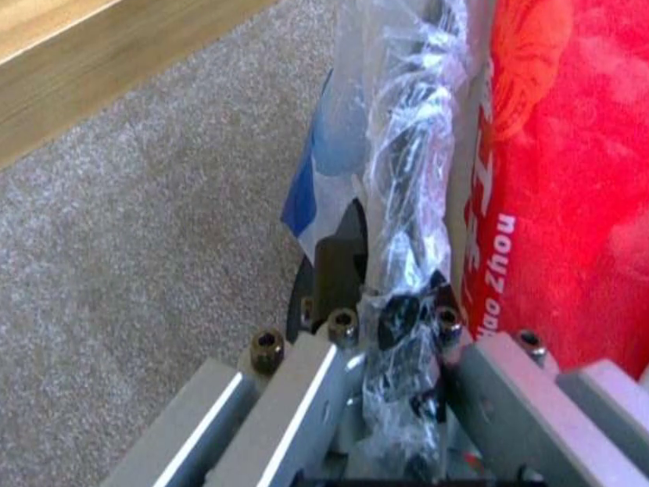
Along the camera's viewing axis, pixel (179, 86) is 31.2 cm out.
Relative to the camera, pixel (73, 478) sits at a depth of 27.3 cm.
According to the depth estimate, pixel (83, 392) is 27.8 cm from the camera.
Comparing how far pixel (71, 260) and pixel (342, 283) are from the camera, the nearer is pixel (342, 283).
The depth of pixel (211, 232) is 31.0 cm.
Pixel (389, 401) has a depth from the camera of 10.1 cm.
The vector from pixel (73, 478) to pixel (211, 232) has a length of 16.1 cm.
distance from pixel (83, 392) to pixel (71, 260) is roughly 7.2 cm
